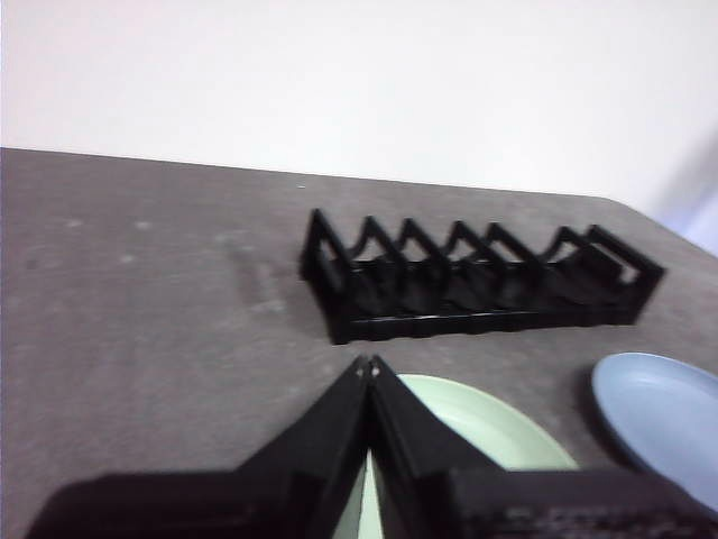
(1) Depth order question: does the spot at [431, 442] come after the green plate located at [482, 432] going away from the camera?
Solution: no
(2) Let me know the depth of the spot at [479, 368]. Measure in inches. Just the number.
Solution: 18.8
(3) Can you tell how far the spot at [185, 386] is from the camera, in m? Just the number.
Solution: 0.372
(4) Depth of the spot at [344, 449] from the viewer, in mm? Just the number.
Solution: 90
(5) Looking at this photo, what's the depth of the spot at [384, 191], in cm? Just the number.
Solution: 82.8
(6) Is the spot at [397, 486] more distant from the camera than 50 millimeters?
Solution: yes
